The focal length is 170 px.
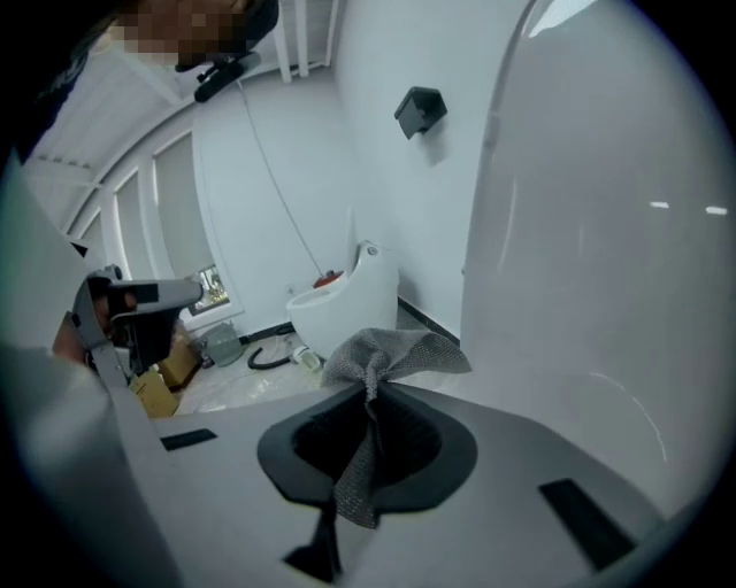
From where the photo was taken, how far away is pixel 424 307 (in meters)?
1.139

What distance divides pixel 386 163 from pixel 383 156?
6.4 centimetres

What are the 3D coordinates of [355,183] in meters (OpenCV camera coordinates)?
(-0.155, -1.081, 1.490)

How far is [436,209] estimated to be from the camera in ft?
2.309

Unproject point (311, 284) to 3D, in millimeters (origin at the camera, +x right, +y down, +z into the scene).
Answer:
(-606, -121, 1676)

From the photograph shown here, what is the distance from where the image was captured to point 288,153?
1.318 meters

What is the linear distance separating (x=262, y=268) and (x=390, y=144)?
1517mm

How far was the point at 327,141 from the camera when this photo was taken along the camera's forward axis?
53.03 inches

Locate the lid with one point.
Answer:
(598, 230)

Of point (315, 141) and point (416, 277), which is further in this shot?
point (315, 141)

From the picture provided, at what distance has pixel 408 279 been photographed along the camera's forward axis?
1.254 meters

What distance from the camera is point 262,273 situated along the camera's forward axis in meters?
1.562

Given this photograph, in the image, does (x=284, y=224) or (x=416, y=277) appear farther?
(x=284, y=224)

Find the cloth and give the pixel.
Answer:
(391,350)

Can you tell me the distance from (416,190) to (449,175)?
0.821 feet

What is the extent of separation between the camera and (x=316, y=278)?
65.76 inches

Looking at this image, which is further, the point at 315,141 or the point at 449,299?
the point at 315,141

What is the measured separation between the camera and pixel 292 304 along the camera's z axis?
947 mm

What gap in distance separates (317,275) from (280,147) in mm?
1363
